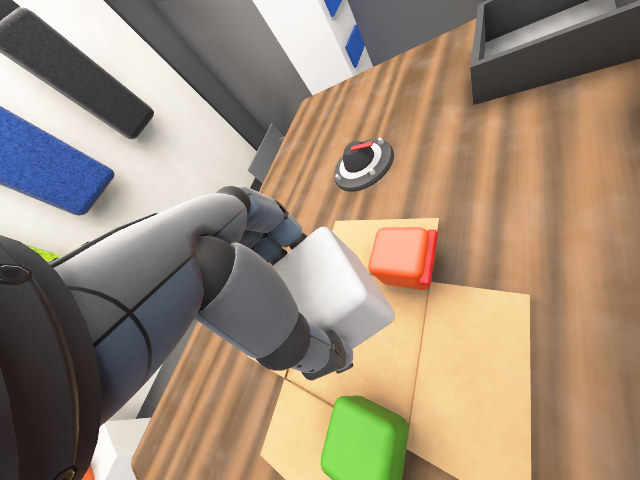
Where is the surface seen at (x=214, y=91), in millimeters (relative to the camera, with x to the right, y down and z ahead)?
(-742, -1044, 1619)

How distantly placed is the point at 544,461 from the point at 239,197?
10.42 inches

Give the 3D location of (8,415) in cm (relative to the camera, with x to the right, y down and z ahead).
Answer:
(-3.4, 1.9, 2.5)

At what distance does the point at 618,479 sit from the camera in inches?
5.58

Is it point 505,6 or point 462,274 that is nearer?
point 462,274

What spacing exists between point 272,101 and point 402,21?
3.133ft

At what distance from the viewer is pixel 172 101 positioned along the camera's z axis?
4.449 feet

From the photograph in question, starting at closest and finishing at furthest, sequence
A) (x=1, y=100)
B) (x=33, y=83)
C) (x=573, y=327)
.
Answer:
(x=573, y=327), (x=1, y=100), (x=33, y=83)

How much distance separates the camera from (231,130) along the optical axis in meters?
1.653

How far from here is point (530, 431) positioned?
16.5 cm

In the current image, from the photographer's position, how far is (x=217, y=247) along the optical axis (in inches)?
2.73

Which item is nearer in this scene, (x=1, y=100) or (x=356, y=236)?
(x=356, y=236)

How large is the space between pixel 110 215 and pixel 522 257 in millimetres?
1564

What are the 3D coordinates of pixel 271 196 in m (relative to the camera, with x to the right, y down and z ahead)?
(-0.110, -0.099, 0.525)

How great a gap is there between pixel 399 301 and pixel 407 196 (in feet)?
0.485

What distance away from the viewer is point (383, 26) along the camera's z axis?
1093 millimetres

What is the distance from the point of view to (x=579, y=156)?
0.231 meters

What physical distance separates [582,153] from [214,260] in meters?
0.348

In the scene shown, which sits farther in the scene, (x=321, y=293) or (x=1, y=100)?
(x=1, y=100)

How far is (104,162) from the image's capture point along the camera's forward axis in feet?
3.718

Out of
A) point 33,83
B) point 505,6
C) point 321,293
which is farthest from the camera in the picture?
point 33,83

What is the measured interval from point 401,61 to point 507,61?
27.0 centimetres

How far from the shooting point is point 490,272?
22.7cm
